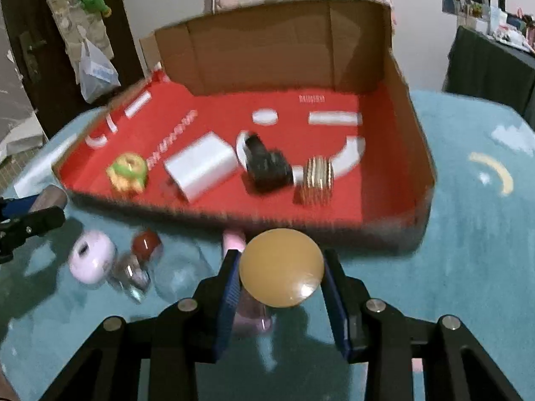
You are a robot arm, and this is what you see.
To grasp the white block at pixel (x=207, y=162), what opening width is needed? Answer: Around 59 millimetres.
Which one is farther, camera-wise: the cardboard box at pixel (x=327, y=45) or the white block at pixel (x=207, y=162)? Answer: The cardboard box.
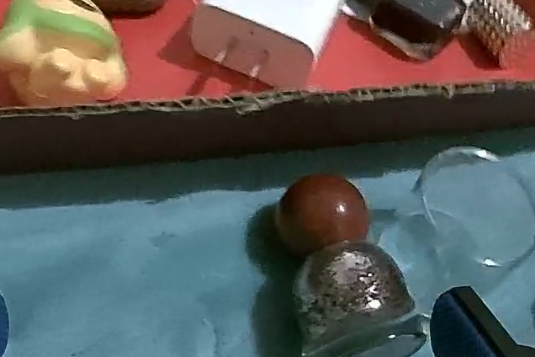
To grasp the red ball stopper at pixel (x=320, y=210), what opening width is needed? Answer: Around 25 millimetres.
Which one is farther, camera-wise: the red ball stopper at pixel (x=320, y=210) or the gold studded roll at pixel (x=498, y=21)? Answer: The gold studded roll.
